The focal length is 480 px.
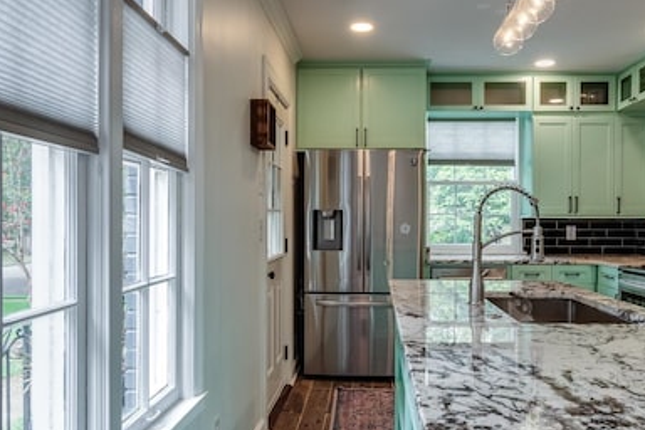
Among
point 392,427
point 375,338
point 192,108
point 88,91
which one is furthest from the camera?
point 375,338

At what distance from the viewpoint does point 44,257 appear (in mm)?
1070

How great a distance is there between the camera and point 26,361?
995 millimetres

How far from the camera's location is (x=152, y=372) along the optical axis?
155cm

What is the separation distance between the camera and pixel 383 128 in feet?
12.9

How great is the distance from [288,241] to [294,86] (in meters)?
1.28

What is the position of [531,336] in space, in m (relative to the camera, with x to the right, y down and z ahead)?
(0.52, 0.30, 1.15)

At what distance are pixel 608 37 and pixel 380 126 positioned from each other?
5.78 feet

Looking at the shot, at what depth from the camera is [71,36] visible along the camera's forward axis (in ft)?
3.47

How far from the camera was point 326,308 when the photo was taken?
3720mm

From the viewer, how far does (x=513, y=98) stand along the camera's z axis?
4148 mm

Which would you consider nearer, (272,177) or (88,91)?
(88,91)

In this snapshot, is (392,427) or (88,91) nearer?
(88,91)

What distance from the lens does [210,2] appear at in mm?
1887

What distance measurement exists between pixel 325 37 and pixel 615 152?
106 inches

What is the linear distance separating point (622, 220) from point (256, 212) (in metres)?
3.47

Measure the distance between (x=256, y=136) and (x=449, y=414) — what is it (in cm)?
196

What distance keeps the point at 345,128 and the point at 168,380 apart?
2.75m

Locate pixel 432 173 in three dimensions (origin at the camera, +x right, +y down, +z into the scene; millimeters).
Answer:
(1037, -378, 4408)

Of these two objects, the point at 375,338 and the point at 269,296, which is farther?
the point at 375,338

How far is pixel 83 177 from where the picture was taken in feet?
3.78

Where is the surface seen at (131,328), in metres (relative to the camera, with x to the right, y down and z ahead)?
(-0.55, 0.34, 1.44)

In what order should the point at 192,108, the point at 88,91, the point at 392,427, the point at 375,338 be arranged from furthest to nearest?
the point at 375,338 → the point at 392,427 → the point at 192,108 → the point at 88,91
